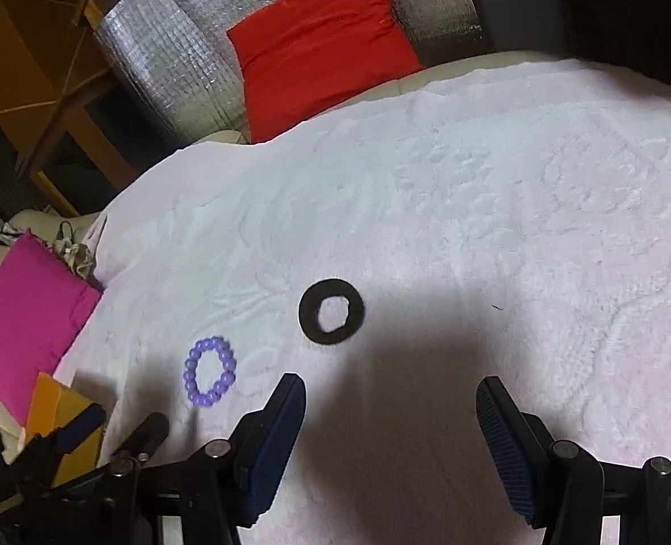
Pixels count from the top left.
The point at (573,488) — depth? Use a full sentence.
The point at (573,488) has a depth from the camera of 5.4 centimetres.
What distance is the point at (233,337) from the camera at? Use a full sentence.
The camera is separated from the point at (233,337) by 26.3 centimetres.
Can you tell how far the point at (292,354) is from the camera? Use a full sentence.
Seen from the camera, the point at (292,354) lies at a depth of 22.3 centimetres.
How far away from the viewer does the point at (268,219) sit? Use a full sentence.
In camera coordinates, the point at (268,219) has a depth of 36.2 centimetres.
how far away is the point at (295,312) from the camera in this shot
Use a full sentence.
The depth at the point at (295,312) is 24.6 centimetres.
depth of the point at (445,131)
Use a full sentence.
The point at (445,131) has a depth from the camera of 30.8 centimetres.
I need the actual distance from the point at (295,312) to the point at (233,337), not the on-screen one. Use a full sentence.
The distance of the point at (295,312) from the point at (233,337) is about 5.9 centimetres.
